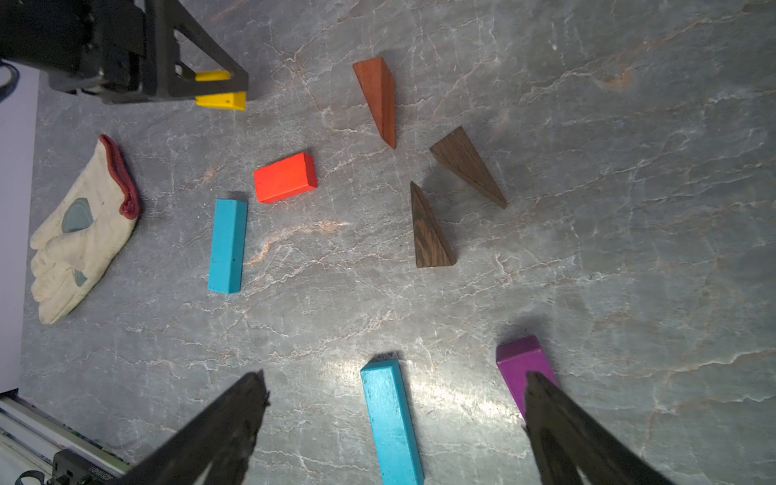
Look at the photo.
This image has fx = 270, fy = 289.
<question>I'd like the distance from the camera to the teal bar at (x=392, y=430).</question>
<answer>21.2cm</answer>
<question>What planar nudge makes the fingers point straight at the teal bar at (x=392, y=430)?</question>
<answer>right: 0.2cm, then down: 13.2cm</answer>
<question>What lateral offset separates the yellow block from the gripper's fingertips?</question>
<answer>left: 14.2cm</answer>
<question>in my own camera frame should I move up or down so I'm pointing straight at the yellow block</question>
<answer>up</answer>
